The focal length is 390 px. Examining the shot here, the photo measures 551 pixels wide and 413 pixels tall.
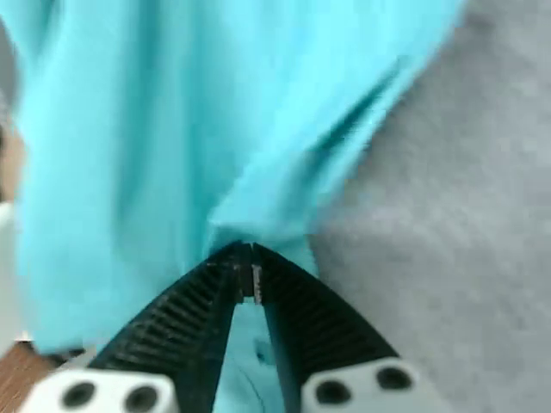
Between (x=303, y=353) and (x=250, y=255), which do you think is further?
(x=250, y=255)

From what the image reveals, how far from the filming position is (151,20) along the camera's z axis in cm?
11.6

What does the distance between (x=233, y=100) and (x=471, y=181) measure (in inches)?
3.20

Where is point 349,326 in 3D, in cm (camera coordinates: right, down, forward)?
(1.9, 3.0, 9.2)

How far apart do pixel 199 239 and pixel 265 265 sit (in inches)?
1.39

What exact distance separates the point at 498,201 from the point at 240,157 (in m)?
0.087

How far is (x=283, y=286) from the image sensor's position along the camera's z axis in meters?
0.108

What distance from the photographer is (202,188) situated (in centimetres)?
13.7

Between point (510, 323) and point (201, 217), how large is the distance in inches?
4.97

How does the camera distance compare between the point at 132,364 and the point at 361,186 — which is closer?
the point at 132,364

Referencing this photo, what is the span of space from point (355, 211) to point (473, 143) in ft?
0.142

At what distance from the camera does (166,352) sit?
86 millimetres

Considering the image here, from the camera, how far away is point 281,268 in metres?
0.116

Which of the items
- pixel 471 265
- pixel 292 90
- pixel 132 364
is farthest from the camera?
pixel 471 265

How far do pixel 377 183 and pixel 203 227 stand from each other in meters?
0.063

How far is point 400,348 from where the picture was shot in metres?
0.167

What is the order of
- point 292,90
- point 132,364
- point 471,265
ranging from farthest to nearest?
point 471,265, point 292,90, point 132,364

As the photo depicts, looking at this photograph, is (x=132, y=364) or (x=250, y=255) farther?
(x=250, y=255)

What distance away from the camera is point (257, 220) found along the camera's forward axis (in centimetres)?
13.1

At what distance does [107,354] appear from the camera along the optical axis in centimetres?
8.5

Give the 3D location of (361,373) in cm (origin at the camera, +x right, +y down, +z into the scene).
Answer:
(1.8, 3.4, 7.7)

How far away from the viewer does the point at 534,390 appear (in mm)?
168

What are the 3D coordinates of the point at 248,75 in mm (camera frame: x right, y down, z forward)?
(-7, -38, 119)
